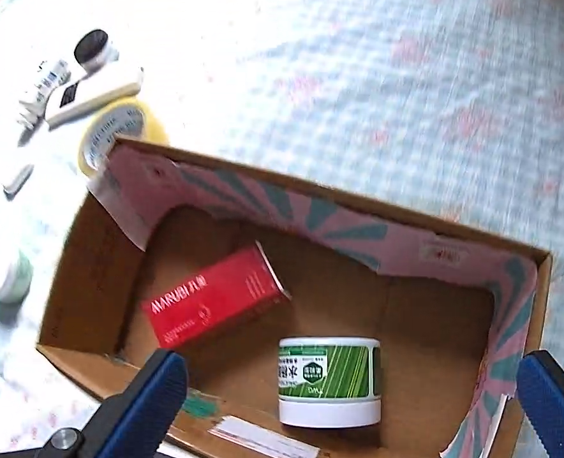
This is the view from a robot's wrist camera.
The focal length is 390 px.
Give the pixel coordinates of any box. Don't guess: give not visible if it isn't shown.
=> 534,317
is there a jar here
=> Yes.
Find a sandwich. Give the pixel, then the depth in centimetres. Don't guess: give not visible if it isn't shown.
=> not visible
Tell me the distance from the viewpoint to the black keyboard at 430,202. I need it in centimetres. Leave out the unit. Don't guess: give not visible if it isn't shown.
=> not visible
